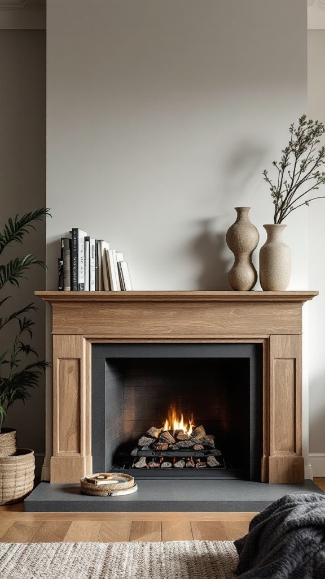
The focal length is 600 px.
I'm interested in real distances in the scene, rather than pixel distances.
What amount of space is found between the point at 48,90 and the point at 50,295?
125 cm

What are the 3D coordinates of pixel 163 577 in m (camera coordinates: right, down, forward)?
(0.01, 1.11, 2.29)

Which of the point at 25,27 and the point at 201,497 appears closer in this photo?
the point at 201,497

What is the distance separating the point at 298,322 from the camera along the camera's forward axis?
3430 mm

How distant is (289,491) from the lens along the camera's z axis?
3207mm

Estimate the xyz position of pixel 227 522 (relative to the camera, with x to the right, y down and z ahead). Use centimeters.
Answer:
(32, 114, 292)

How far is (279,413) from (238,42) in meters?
2.20

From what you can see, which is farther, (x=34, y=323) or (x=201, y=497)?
(x=34, y=323)

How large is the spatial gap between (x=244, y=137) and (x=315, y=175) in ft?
1.59

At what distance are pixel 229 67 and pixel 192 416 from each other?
222 cm

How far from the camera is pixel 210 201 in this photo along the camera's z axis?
3570 mm

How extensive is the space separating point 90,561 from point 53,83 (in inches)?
104

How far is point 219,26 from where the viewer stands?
3564 mm

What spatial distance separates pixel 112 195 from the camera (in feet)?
11.7

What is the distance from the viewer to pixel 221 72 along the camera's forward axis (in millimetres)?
3572

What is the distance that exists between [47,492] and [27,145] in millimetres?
2210

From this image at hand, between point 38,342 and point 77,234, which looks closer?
point 77,234

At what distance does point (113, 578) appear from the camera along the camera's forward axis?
2277mm

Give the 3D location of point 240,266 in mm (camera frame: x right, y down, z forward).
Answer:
(446, -131, 3422)

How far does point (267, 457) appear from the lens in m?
3.40

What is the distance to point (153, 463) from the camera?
3650 mm
